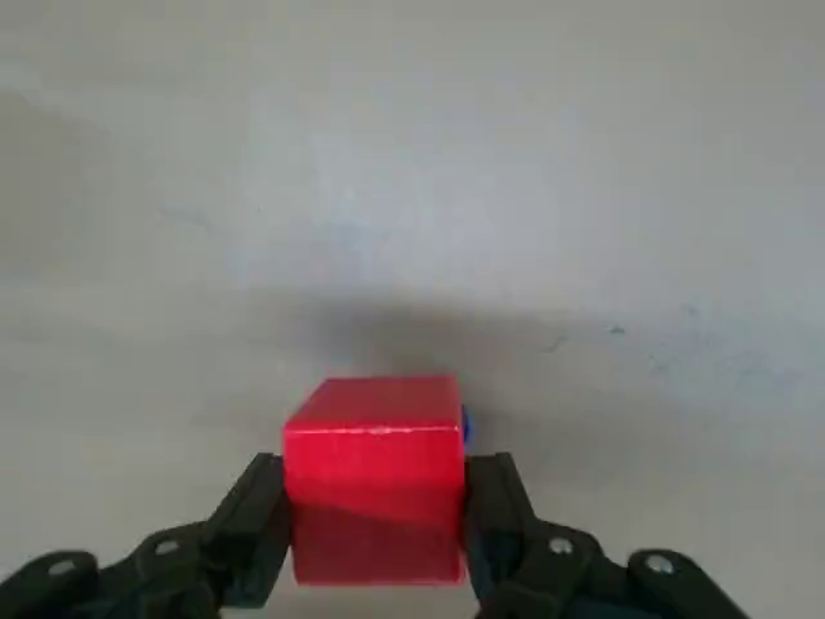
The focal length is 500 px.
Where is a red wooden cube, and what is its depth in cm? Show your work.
Pixel: (375, 477)
Opposite edges: (284, 482), (464, 480)
Span in pixels = √((464 - 284)² + (482 - 480)²) = 180 px
True span ≈ 4.6 cm
Distance from the camera = focal length × true span / span in pixels = 500 × 4.6 / 180 = 12.8 cm
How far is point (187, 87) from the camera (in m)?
0.257
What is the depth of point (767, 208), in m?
0.254
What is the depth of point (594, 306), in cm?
26.2
